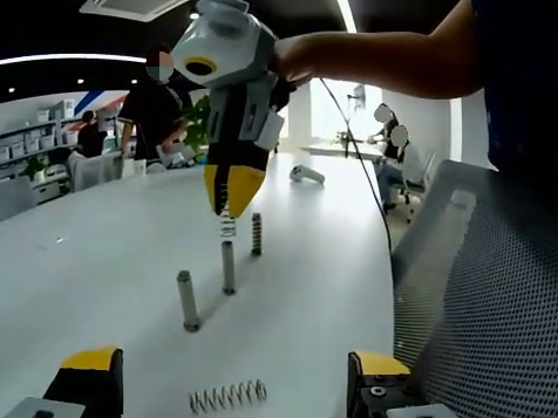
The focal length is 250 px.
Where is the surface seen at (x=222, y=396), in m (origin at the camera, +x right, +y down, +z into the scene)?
(-0.035, 0.129, 0.132)

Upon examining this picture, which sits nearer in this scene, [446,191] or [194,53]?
[194,53]

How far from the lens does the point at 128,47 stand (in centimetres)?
318.4

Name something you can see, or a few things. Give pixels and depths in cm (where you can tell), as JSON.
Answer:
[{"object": "loose spring", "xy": [229, 396], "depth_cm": 13.3}, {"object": "mesh chair", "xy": [504, 301]}]

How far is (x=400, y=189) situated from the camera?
10.681 feet

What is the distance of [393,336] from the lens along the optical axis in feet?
0.64

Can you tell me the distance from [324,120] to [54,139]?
540.9cm

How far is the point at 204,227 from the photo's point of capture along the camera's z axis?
0.45 meters

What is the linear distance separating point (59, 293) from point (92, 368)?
26.4 cm

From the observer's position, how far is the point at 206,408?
121 millimetres

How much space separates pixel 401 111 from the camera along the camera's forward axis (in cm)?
417.6

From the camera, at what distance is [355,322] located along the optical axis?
0.703 ft

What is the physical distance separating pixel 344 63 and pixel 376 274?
10.31 inches

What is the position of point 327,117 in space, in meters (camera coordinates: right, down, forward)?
(1.024, -1.862, 4.757)

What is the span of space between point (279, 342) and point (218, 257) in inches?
6.96

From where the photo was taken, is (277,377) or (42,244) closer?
(277,377)

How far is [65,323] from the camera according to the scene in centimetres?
16.6
